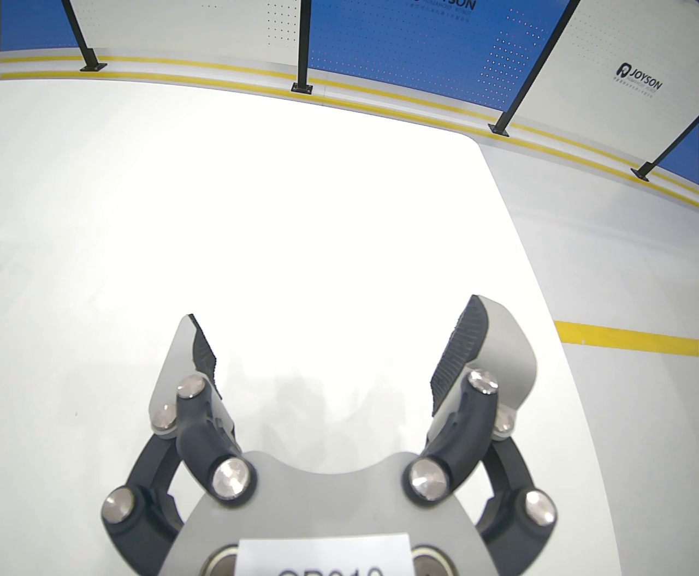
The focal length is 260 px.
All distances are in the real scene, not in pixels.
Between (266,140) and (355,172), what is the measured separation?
0.428 feet

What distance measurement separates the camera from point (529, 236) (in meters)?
1.34

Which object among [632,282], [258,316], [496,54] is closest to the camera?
[258,316]

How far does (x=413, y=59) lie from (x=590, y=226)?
1510 millimetres

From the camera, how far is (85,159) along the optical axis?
0.29 metres

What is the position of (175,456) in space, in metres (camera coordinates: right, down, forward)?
(-0.050, 0.052, 0.076)

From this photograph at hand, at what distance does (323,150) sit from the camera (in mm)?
356

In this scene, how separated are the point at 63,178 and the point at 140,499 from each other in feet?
1.21

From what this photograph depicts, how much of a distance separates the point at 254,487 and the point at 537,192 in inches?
82.81

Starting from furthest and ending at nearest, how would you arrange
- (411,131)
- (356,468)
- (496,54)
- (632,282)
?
1. (496,54)
2. (632,282)
3. (411,131)
4. (356,468)

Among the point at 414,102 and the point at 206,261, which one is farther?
the point at 414,102

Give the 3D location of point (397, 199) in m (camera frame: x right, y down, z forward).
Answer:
(0.065, -0.100, 0.320)

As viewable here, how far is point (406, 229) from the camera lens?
29.1 centimetres

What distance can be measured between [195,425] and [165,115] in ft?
1.46

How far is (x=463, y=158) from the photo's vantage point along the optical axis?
403mm

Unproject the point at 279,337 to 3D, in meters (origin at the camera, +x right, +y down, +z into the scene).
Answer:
(-0.050, 0.043, 0.203)

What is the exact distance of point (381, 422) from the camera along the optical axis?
17.9 cm

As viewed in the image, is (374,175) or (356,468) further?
(374,175)

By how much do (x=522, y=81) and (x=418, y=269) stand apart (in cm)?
234.9

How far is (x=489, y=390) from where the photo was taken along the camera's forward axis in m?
0.07

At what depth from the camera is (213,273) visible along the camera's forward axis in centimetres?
22.7

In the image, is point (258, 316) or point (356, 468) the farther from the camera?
point (258, 316)

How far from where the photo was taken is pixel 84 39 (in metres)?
1.25
